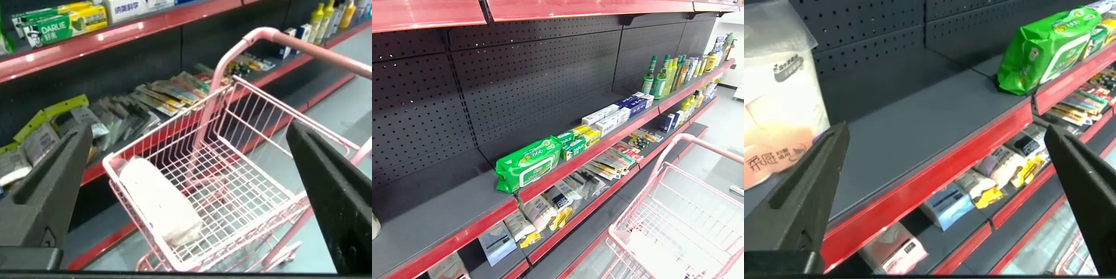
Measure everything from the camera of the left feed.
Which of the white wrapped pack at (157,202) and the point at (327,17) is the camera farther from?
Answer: the point at (327,17)
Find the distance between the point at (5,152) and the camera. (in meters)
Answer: roughly 0.849 meters
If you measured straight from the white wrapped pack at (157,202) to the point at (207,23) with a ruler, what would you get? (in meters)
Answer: roughly 0.931 meters
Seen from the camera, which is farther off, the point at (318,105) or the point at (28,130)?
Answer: the point at (318,105)
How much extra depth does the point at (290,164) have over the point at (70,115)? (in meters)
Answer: roughly 0.627 meters
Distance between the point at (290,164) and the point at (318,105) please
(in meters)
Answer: roughly 0.509 meters
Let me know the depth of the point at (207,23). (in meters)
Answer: roughly 1.163 meters
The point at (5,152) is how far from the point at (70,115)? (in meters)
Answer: roughly 0.252 meters
